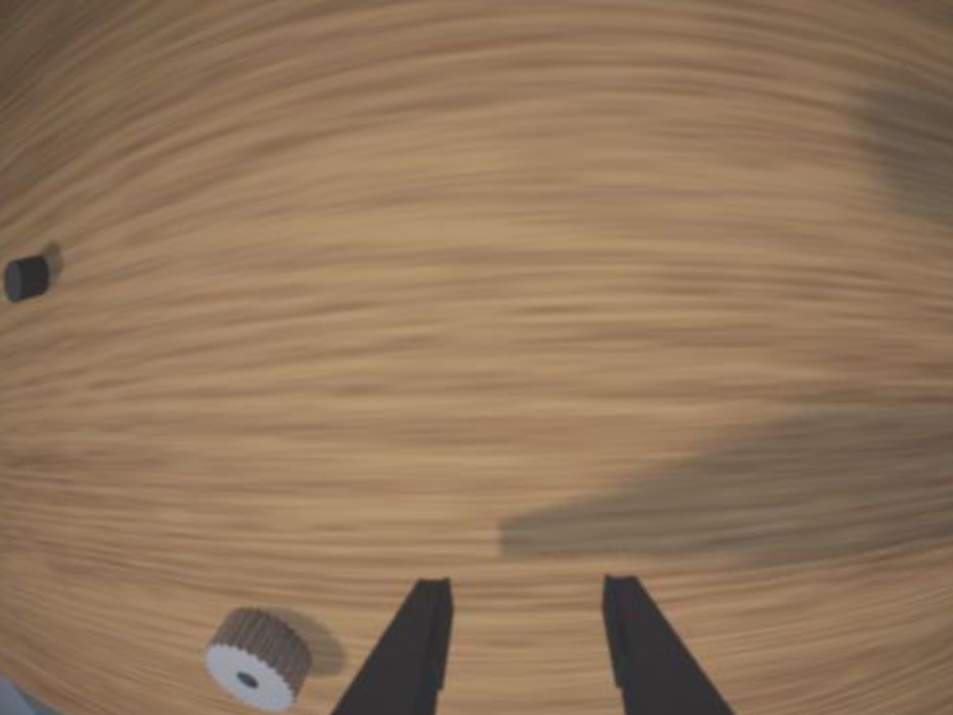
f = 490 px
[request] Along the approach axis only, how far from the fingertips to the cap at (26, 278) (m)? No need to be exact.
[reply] Something like 0.02 m.
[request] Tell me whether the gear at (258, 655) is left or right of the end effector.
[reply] Pretty sure it's left.
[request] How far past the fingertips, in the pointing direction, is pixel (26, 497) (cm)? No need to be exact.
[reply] 3 cm.
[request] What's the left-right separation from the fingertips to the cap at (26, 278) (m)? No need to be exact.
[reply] From here, 0.17 m to the left.
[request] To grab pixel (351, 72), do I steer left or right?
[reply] Hmm, left.
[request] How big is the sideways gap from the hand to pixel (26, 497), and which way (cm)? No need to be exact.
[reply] 25 cm to the left or so.
